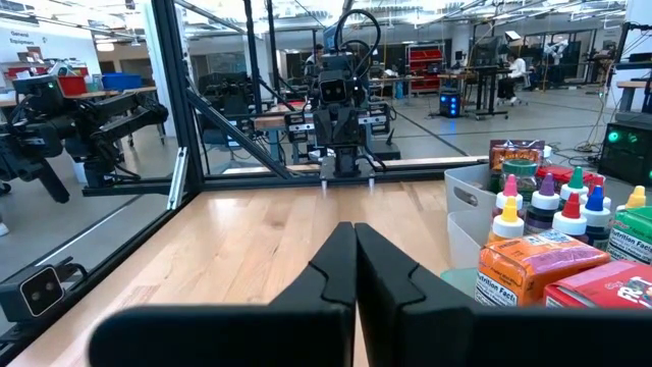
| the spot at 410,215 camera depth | 587mm |
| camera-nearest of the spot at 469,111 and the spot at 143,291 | the spot at 143,291 |
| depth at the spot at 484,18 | 4935mm |
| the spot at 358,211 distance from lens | 621mm |
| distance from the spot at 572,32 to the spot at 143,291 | 6534mm |
